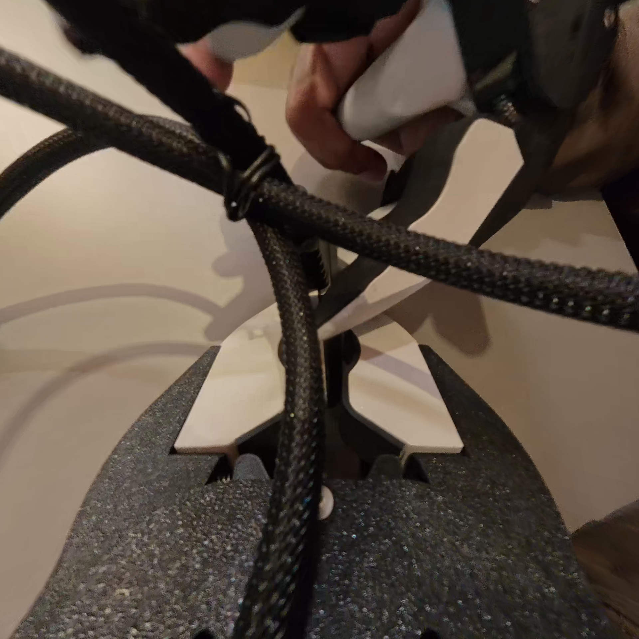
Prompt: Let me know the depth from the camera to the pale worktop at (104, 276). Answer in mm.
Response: roughly 143 mm

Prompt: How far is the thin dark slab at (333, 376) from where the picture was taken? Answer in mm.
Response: roughly 119 mm

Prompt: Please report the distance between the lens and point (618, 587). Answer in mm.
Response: roughly 123 mm

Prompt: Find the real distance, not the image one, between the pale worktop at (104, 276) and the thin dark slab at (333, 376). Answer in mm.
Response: roughly 132 mm

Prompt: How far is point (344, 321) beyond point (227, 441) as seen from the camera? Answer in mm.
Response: roughly 21 mm

